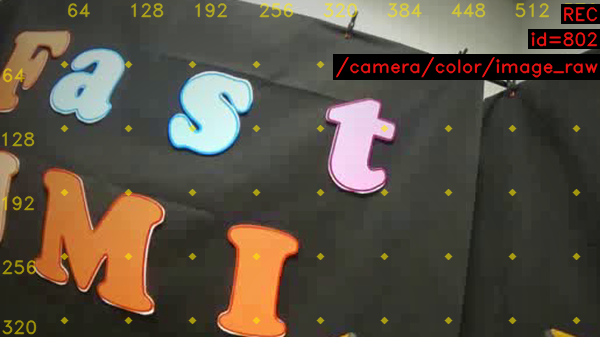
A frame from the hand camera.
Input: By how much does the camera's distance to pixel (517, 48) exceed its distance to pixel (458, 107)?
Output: 89.9 cm.
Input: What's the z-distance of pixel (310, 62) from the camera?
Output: 101.7 cm.
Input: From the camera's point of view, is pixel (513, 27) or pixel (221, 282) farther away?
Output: Pixel (513, 27).
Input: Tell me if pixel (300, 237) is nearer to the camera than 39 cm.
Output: No.
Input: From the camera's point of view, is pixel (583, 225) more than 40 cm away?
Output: Yes.
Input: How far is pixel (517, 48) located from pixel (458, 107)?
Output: 139.9 cm.
